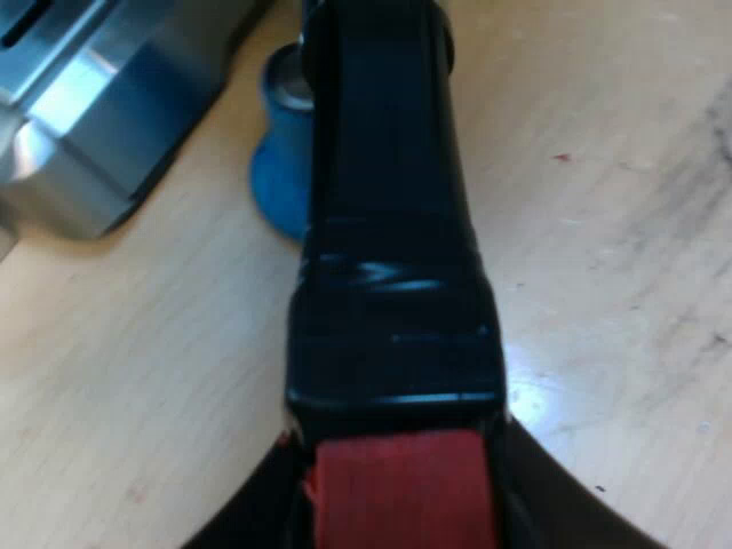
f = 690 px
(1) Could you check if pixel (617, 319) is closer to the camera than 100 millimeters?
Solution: No.
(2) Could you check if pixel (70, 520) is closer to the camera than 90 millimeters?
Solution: No.
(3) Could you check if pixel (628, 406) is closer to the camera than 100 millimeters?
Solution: No.
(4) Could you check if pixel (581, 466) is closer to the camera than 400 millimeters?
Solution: Yes.
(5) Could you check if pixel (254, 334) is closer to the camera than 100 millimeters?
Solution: No.
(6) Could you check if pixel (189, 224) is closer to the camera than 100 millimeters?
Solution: No.
